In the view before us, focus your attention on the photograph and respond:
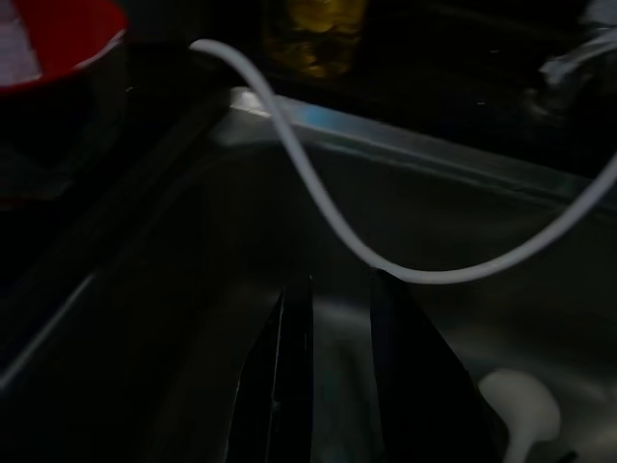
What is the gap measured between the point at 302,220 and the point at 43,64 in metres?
0.210

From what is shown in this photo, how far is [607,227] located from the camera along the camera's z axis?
303 millimetres

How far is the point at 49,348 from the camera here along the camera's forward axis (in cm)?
16.8

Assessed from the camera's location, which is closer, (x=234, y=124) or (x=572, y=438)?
(x=234, y=124)

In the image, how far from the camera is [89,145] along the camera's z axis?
0.504 ft

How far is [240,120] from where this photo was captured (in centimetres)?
30.7

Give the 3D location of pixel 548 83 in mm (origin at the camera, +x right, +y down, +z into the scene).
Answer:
(165, -93, 270)

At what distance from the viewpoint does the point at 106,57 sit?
13.9cm

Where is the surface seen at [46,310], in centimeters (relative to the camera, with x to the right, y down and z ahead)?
(-11.5, 4.0, 16.7)

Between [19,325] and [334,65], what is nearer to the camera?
[19,325]

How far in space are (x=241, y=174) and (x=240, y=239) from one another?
0.067m

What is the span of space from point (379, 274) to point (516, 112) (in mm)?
295

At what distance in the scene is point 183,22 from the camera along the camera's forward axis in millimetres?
303

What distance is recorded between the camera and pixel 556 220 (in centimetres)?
30.2

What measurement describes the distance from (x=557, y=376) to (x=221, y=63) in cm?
44.6

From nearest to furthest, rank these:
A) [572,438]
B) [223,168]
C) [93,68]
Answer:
[93,68] < [223,168] < [572,438]

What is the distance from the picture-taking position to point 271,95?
11.87 inches
